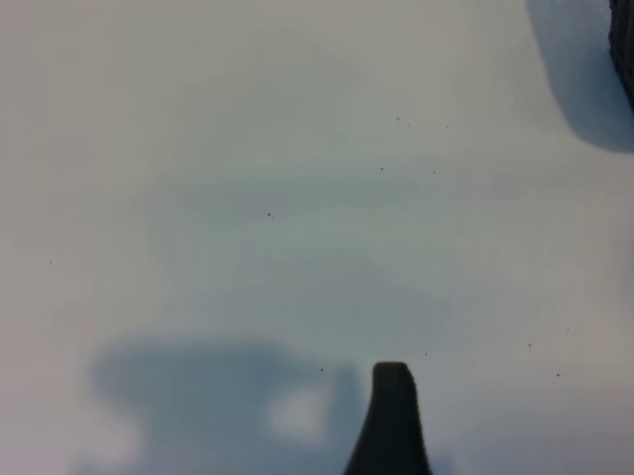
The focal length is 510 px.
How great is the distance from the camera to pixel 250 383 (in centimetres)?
29.7

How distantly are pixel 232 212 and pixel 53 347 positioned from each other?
0.447ft

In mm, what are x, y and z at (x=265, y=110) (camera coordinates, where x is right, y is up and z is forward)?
(-44, 88, 397)

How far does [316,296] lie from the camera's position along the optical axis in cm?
32.1

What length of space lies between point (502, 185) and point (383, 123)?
0.321 ft

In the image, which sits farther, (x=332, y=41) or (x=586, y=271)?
(x=332, y=41)

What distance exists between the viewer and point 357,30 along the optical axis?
1.433 ft

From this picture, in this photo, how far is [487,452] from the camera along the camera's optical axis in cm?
27.6

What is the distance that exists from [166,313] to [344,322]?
0.110 meters

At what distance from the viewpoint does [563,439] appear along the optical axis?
27.8 centimetres

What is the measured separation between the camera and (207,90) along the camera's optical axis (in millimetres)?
408

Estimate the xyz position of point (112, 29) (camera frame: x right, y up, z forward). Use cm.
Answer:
(-18.3, 16.9, 44.7)

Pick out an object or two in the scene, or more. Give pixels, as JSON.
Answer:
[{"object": "basket", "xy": [624, 49]}]

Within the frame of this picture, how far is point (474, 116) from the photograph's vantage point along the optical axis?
15.24 inches

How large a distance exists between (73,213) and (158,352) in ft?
0.405

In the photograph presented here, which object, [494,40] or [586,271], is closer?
[586,271]

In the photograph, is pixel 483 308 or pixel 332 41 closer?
pixel 483 308

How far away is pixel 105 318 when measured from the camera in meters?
0.319
